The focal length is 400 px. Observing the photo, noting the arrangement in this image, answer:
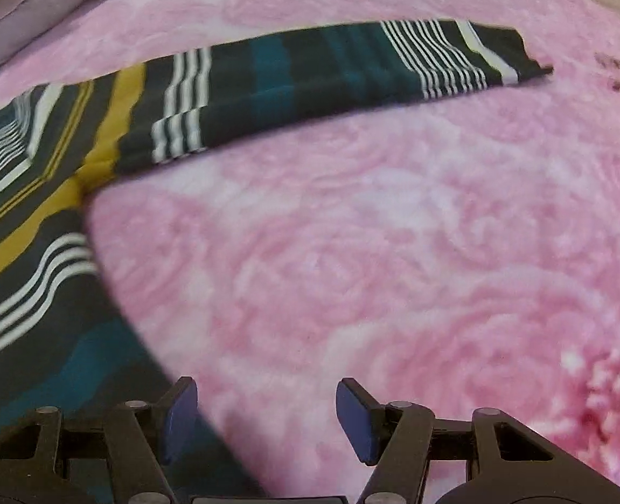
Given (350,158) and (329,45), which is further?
(329,45)

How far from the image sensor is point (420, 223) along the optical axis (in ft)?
0.781

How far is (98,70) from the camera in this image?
1.207ft

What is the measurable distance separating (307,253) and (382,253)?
0.143 feet

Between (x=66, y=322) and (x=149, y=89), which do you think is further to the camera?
(x=149, y=89)

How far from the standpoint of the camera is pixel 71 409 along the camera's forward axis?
17.5 cm

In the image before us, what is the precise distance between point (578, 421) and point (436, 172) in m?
0.182

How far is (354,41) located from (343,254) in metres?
0.239

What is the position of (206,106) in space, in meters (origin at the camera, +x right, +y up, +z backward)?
(-0.079, 0.116, -0.291)

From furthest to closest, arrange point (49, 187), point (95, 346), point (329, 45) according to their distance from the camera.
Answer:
point (329, 45)
point (49, 187)
point (95, 346)

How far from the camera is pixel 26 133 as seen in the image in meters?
0.310

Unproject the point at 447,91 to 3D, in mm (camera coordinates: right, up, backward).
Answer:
(119, 137, -304)

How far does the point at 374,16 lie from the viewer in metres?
0.387

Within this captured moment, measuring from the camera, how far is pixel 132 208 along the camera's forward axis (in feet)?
0.839

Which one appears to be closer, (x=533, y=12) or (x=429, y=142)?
(x=429, y=142)

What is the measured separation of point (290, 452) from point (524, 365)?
0.436 ft

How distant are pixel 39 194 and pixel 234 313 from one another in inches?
7.90

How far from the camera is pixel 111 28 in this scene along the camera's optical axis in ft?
1.373

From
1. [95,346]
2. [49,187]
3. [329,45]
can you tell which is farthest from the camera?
[329,45]

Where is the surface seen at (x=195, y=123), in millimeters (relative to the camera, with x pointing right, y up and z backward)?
(-84, 99, -281)

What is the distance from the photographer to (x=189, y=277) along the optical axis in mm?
225

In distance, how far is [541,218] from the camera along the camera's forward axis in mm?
237

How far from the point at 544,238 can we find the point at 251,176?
20.1 centimetres
